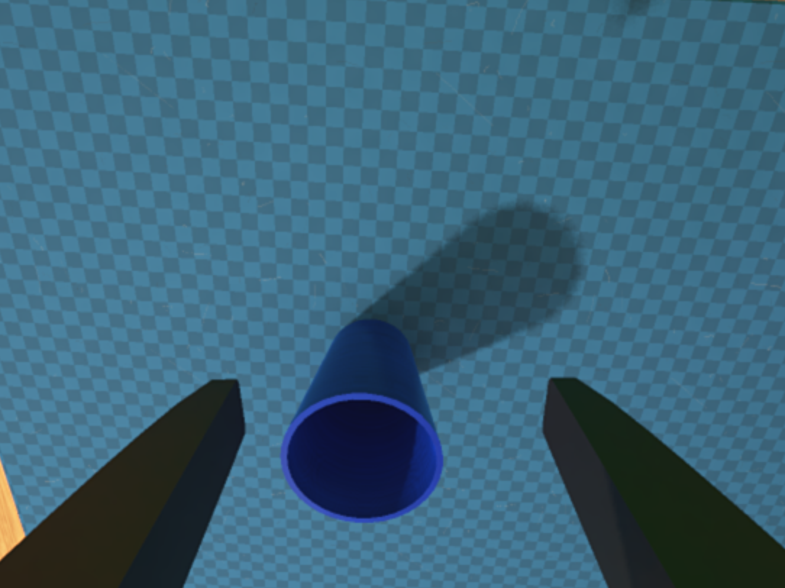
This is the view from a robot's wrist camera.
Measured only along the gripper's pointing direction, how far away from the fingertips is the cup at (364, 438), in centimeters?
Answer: Approx. 13.2 centimeters.
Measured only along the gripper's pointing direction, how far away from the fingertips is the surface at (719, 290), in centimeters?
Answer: Approx. 17.8 centimeters.
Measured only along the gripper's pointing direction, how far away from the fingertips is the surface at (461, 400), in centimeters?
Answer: Approx. 17.9 centimeters.
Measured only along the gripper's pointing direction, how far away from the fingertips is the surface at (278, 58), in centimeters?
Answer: Approx. 17.8 centimeters.
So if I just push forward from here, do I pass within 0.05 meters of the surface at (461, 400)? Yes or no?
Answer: No.
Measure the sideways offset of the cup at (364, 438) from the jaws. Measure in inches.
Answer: Roughly 0.6 inches to the left.
